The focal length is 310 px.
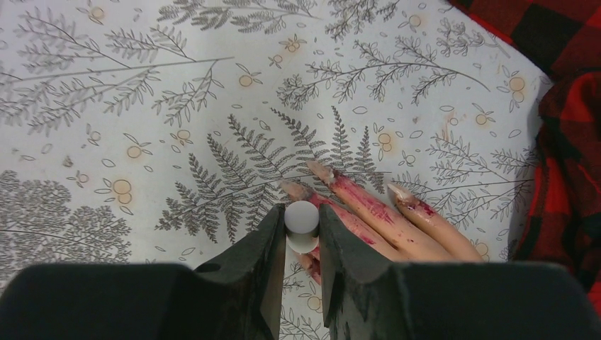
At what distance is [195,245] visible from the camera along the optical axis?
0.202m

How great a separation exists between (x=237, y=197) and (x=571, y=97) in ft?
0.813

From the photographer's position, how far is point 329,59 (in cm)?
22.0

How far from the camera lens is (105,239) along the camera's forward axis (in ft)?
0.643

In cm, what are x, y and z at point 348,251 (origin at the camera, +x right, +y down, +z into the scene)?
(1.2, 2.2, 8.5)

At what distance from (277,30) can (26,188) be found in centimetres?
19.4

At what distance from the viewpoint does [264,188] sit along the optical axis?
210 mm

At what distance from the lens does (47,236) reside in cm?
19.2

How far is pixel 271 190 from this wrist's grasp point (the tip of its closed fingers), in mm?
65

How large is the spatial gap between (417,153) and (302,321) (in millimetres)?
144

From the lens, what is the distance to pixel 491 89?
23.4 centimetres

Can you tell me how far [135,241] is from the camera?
19.8 cm

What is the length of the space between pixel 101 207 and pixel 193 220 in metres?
0.059

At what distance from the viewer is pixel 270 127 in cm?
21.3

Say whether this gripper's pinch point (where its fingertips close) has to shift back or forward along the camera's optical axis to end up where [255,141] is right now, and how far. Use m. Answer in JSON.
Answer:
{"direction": "forward", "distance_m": 0.062}

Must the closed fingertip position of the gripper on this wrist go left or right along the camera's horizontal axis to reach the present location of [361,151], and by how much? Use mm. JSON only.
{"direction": "right", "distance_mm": 42}

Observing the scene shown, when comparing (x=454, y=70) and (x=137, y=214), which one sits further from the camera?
(x=454, y=70)

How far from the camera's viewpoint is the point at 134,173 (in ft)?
0.658

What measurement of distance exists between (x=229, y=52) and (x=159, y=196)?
0.109 m

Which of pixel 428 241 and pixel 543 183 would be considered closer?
pixel 428 241

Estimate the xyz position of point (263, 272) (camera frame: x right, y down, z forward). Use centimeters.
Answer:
(-1.1, 2.8, 8.7)

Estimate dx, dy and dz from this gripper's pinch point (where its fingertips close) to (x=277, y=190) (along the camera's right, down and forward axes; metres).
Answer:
(-0.017, -0.006, 0.061)

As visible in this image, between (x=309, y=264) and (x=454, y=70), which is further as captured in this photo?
(x=454, y=70)

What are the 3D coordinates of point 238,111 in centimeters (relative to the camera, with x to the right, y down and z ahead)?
(-4.5, -4.3, 21.1)

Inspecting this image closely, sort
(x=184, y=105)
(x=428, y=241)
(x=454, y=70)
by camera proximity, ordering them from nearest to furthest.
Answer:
(x=428, y=241)
(x=184, y=105)
(x=454, y=70)

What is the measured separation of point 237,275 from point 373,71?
0.196 m

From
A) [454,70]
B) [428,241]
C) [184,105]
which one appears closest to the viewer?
[428,241]
